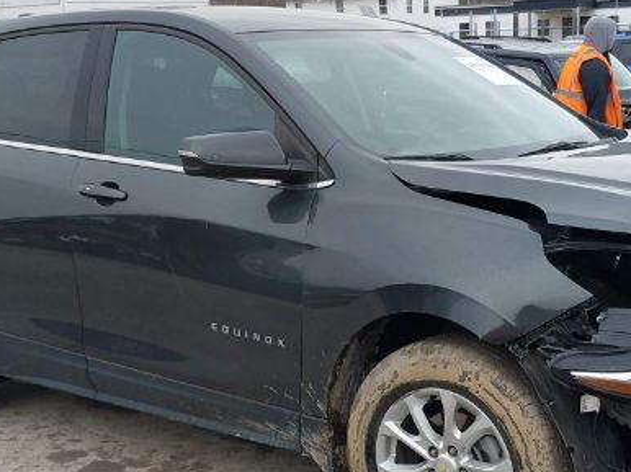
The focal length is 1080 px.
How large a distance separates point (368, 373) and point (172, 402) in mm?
920

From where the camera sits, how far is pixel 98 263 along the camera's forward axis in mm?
4305

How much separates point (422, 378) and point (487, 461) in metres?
0.34

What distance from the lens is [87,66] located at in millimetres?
4538

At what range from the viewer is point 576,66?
8350mm

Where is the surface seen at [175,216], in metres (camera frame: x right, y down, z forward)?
(-0.50, -0.07, 4.01)

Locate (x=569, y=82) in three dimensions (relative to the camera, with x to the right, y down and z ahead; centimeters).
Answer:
(197, -119, 837)

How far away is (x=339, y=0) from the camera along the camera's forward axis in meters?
74.0

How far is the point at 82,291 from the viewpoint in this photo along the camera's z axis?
174 inches

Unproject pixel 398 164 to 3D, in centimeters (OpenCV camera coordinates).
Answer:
(28, -24, 363)

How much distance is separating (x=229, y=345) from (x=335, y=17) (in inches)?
65.0

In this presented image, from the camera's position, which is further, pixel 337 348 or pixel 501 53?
pixel 501 53

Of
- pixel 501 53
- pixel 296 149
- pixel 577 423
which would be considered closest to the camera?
pixel 577 423

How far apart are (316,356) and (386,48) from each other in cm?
149

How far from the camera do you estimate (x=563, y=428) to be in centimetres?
313

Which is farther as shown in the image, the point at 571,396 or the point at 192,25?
the point at 192,25

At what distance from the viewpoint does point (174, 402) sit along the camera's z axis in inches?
165

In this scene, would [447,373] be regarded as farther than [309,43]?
No

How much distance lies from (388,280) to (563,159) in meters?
0.90

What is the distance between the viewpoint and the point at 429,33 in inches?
200

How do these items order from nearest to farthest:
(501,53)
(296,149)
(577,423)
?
1. (577,423)
2. (296,149)
3. (501,53)

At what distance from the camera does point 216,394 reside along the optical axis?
402 centimetres

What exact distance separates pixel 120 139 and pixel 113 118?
0.10m
